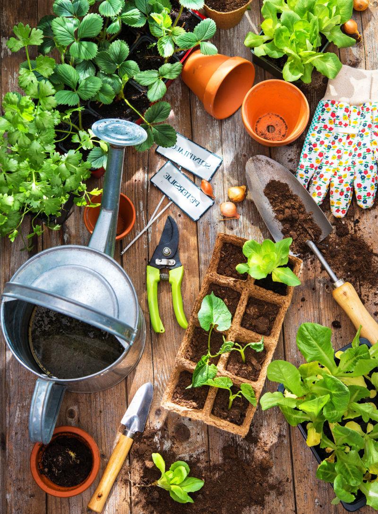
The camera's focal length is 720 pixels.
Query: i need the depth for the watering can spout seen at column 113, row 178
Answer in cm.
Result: 99.3 cm
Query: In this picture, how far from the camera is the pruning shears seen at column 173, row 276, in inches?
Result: 45.5 in
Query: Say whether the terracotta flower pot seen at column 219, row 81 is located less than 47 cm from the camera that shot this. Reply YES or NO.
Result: NO
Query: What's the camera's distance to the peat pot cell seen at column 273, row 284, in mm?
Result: 1112 mm
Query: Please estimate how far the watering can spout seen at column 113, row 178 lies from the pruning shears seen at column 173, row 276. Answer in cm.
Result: 23.0 cm
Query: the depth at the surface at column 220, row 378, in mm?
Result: 1052 mm
